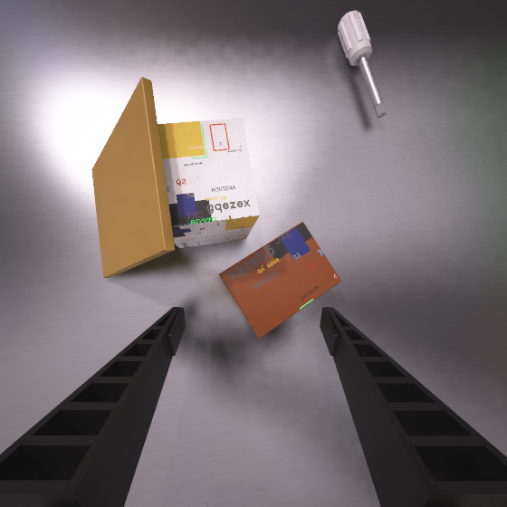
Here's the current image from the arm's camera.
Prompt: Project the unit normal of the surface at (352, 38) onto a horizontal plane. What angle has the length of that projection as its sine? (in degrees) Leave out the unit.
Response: 52

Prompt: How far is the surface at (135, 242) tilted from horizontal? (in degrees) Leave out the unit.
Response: 53

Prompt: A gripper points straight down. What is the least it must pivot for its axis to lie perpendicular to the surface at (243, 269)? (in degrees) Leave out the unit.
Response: 0

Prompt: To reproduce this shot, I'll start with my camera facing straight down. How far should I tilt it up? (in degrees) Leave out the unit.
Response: 10

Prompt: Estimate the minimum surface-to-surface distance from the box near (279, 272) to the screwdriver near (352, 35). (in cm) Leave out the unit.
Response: 13.4

